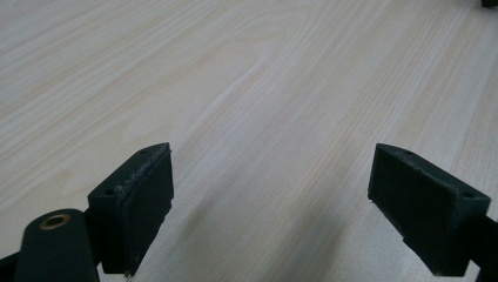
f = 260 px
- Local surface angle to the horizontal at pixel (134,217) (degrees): 86°
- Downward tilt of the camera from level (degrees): 60°
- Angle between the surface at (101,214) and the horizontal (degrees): 43°
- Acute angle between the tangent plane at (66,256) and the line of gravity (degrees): 48°
